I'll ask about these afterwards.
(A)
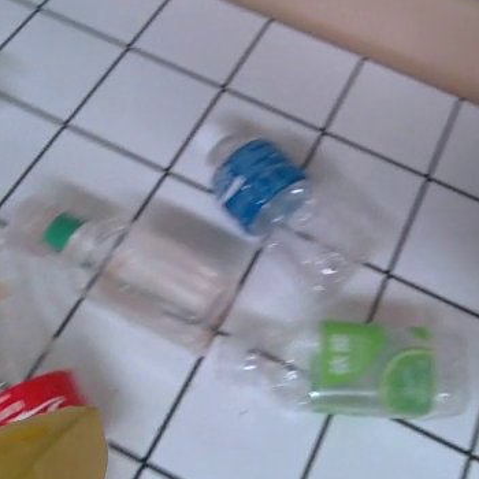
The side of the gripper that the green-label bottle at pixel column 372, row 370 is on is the right.
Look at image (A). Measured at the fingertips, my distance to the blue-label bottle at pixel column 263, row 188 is 12 inches.
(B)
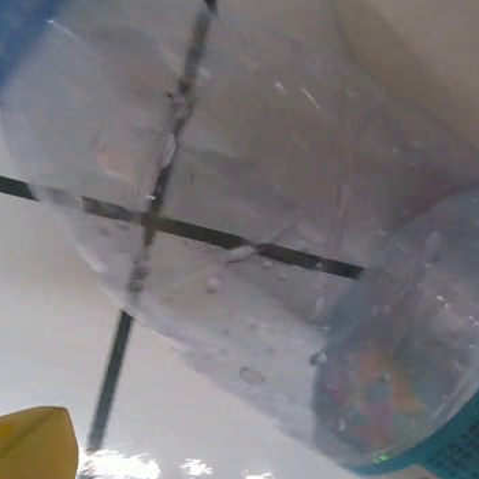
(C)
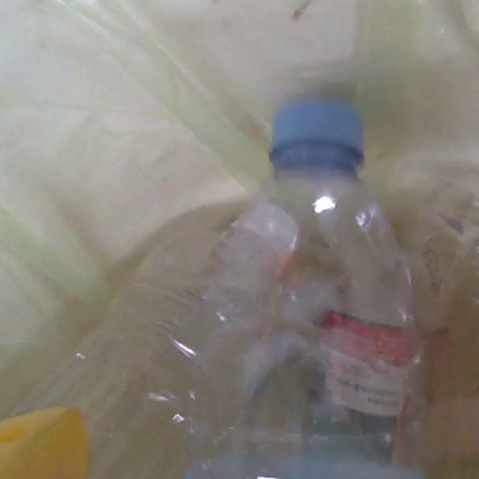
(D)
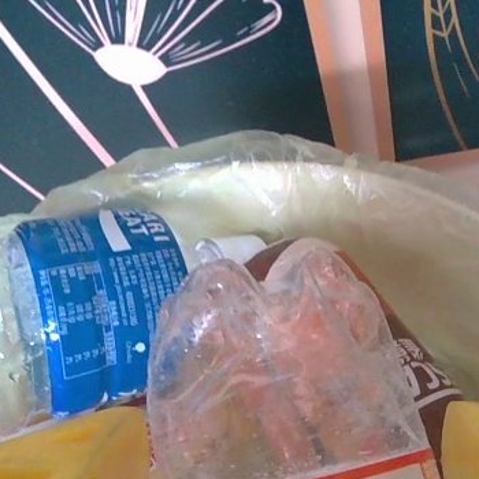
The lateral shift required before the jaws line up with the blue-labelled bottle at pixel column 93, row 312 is 2 inches left.
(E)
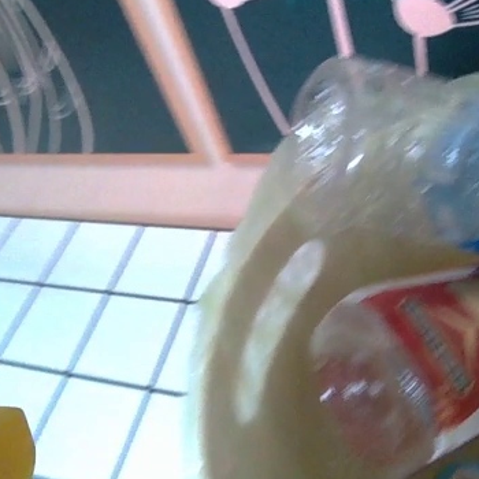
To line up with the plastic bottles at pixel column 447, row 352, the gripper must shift right.
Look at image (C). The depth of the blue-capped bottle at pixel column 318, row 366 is 4 inches.
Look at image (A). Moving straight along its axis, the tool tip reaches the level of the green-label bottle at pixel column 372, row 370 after 8 inches.
